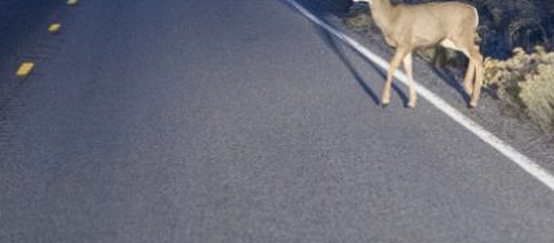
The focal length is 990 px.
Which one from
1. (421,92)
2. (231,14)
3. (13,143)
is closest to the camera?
(13,143)

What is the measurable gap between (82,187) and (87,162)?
72cm

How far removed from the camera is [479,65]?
9.19 m

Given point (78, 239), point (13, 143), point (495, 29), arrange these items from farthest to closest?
point (495, 29)
point (13, 143)
point (78, 239)

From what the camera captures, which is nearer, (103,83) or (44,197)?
(44,197)

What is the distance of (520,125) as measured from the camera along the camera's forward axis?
858 cm

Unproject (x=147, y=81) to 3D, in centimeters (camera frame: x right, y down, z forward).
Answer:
(-147, -45, 1117)

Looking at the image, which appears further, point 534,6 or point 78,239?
point 534,6

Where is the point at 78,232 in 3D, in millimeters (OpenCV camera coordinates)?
(-1212, 679, 6038)

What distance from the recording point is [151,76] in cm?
1152

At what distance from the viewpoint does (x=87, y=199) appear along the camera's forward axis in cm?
673

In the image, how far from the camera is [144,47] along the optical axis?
1384 centimetres

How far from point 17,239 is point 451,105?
4.80 metres

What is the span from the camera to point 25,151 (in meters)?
8.17

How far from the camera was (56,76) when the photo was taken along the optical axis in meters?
11.8

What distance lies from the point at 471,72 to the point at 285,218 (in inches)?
156

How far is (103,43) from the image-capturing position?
14.4 meters

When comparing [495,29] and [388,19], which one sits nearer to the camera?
[388,19]

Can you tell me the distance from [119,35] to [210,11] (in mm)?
2892

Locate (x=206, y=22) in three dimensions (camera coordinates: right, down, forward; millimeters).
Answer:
(-1171, -1635, 16272)

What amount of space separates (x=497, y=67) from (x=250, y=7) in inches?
341

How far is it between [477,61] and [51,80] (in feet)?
16.7

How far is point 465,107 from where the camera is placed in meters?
9.32
